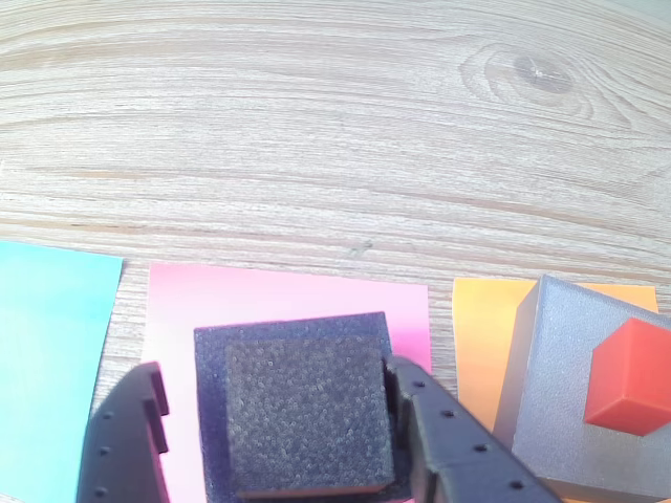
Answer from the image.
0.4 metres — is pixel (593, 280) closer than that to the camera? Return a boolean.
true
